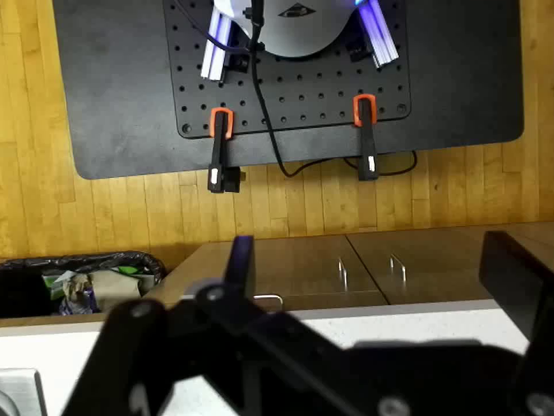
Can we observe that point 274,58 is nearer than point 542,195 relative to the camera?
Yes

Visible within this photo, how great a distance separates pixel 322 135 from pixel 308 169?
844mm

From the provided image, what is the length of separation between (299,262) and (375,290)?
0.286m

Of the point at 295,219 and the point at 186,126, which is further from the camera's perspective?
the point at 295,219

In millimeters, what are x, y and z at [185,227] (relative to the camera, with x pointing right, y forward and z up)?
(-304, 1412, -66)

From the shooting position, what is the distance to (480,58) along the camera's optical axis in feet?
1.641

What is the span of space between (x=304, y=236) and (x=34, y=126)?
0.956 m

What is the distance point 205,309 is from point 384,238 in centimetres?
111.0

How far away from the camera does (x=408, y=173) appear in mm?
1352

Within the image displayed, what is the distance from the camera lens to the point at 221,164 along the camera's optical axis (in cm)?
52.6

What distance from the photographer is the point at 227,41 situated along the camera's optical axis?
1.662 ft

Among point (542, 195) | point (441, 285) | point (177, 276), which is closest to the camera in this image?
point (441, 285)

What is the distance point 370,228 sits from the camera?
137.8 centimetres

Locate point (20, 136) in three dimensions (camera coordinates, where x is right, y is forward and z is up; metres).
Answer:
(-0.845, 1.412, 0.237)

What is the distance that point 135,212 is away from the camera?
1416 millimetres

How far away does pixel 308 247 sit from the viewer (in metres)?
1.161

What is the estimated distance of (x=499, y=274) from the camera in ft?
0.458

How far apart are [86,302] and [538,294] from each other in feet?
3.502

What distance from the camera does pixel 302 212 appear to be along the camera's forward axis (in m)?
1.382

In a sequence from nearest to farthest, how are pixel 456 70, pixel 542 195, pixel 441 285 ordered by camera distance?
pixel 456 70
pixel 441 285
pixel 542 195

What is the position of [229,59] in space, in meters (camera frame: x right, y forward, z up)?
(-0.058, 0.512, 0.181)

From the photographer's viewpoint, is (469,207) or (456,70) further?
(469,207)

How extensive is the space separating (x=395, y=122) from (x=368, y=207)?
0.876 meters
